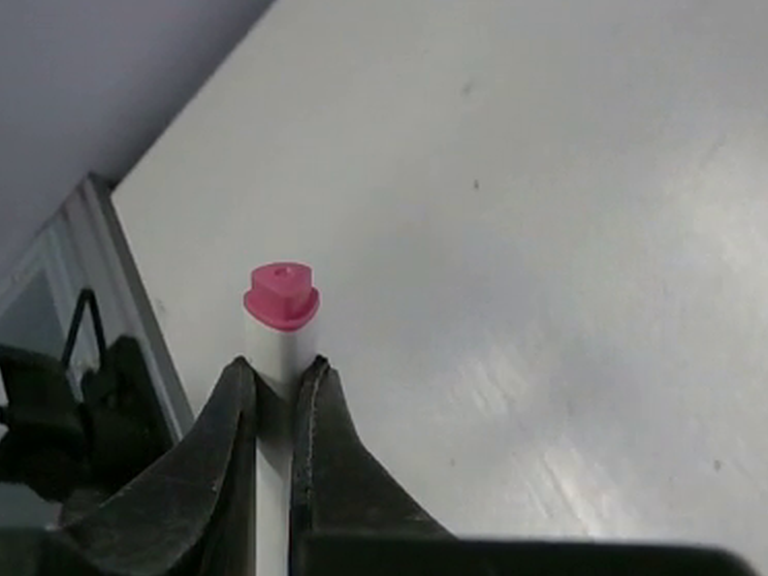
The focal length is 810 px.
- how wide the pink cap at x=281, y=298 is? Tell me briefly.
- 11 mm, roughly.
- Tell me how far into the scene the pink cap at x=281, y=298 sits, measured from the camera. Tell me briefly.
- I'd say 131 mm.
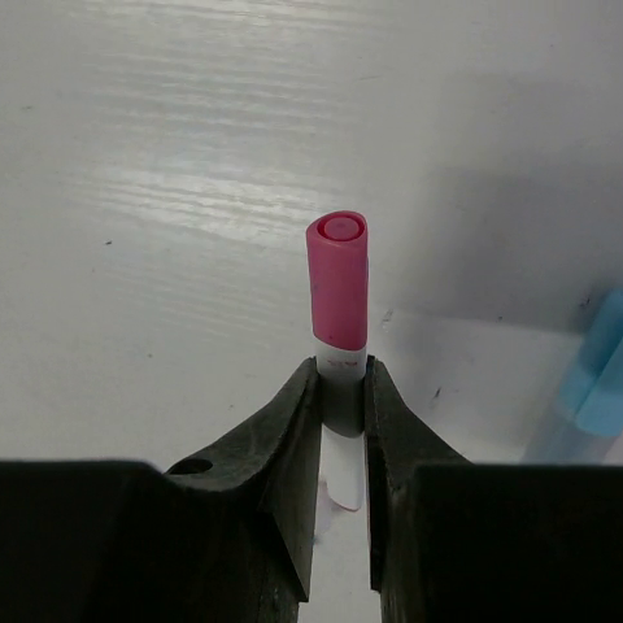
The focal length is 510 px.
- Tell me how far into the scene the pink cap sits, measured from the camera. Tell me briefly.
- I'd say 99 mm.
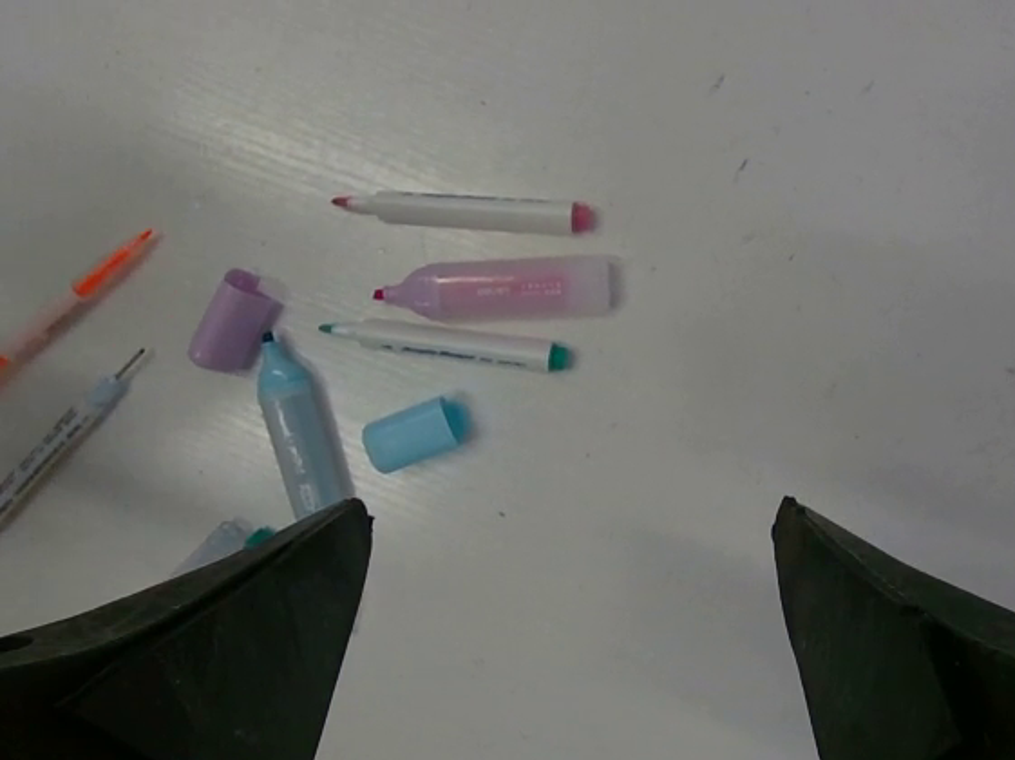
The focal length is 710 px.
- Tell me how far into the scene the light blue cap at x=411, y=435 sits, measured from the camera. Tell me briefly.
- I'd say 312 mm.
